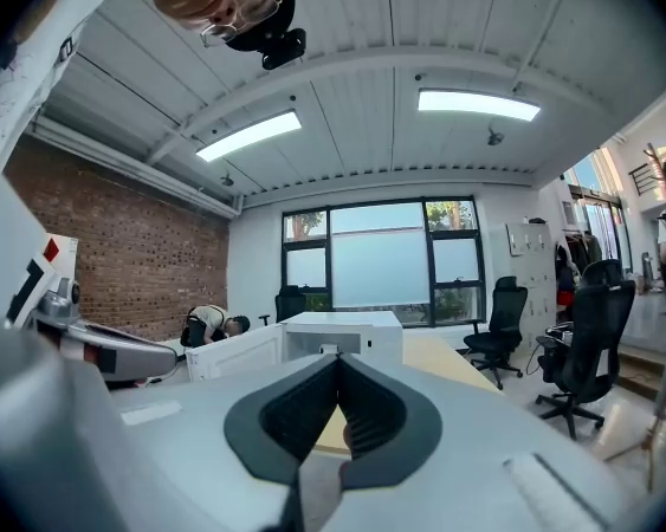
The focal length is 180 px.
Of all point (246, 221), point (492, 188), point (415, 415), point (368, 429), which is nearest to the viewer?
point (415, 415)

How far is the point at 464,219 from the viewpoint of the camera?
8.479 feet

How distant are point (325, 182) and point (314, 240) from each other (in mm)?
1043

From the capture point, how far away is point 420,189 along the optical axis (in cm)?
273.7

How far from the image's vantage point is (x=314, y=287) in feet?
10.079

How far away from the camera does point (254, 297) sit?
3145mm

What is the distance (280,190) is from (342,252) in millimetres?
1637

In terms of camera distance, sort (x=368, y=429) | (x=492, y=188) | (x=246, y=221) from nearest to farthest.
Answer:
1. (x=368, y=429)
2. (x=492, y=188)
3. (x=246, y=221)

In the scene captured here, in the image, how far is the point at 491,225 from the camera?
7.280 feet

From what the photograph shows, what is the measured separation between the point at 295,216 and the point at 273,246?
69.1 cm

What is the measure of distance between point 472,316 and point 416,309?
98.5 centimetres

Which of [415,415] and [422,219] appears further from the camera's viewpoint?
[422,219]

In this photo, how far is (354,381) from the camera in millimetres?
89

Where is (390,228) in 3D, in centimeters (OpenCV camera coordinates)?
(96.8, -62.9, 287.3)

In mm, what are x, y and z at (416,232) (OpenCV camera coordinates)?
(1397, -570, 2780)

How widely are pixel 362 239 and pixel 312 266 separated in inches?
38.76

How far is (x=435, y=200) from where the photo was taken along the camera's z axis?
273.3cm

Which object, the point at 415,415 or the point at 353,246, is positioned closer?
the point at 415,415

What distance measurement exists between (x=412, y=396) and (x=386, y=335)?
1.914 feet

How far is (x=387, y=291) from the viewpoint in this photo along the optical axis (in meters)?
2.781

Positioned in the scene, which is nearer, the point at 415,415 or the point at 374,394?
the point at 415,415

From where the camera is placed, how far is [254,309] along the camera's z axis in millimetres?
3117

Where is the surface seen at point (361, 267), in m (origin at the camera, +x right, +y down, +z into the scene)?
(0.469, 0.028, 2.920)
